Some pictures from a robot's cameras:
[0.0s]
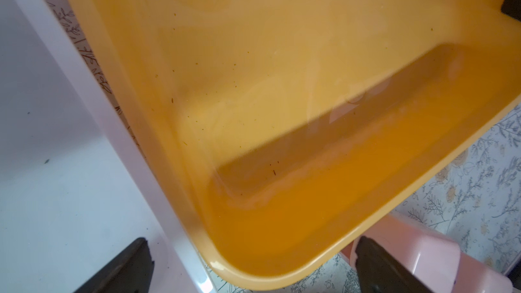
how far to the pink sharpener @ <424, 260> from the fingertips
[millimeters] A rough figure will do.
147
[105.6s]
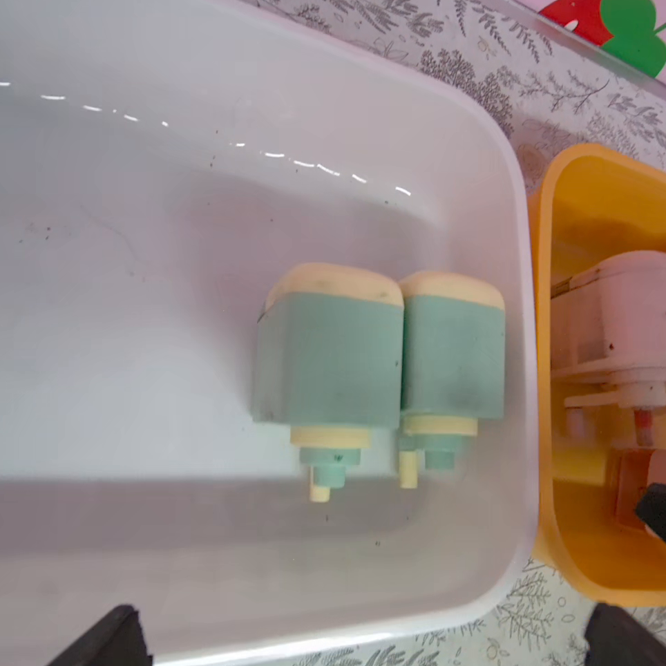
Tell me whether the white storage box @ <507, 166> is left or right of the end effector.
right
